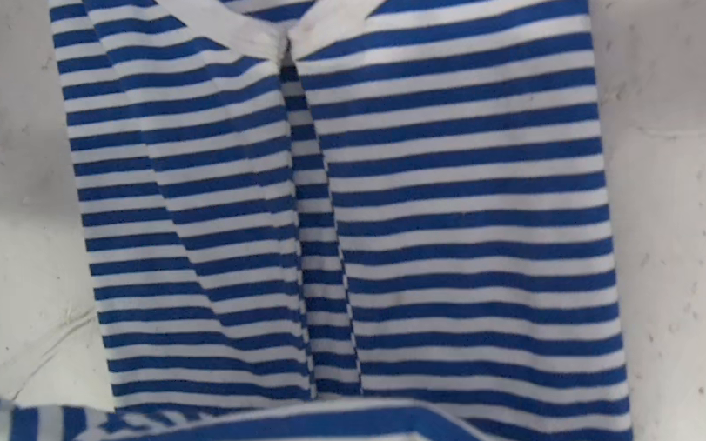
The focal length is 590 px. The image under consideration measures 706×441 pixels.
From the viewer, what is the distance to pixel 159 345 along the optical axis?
0.253 meters

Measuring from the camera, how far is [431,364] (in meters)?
0.198

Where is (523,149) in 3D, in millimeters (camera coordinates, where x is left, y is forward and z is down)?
(-51, 169, -20)

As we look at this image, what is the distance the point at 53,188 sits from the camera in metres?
0.276

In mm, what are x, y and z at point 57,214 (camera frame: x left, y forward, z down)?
(121, 278, -4)

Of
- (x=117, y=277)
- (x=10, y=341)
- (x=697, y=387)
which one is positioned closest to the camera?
(x=697, y=387)

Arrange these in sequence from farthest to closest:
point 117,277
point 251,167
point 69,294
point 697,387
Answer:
point 69,294 > point 117,277 > point 251,167 > point 697,387

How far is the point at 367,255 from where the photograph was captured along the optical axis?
0.200m

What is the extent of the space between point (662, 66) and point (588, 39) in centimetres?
2.2

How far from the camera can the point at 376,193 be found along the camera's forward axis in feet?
0.638

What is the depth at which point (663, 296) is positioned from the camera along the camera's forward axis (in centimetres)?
16.1

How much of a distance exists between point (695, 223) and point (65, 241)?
24.9 centimetres

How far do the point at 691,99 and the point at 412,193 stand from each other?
0.289ft

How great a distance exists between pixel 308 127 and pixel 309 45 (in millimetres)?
26

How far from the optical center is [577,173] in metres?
0.161

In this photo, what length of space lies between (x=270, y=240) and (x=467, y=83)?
88 mm

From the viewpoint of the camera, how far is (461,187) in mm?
182

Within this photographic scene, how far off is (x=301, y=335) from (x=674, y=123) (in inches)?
5.52

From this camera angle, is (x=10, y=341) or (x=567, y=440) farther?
(x=10, y=341)

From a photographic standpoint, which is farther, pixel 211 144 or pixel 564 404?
pixel 211 144

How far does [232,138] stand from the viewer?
21.8cm

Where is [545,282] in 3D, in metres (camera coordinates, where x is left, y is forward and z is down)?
(-0.059, 0.171, 0.017)

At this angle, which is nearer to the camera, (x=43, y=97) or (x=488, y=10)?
(x=488, y=10)
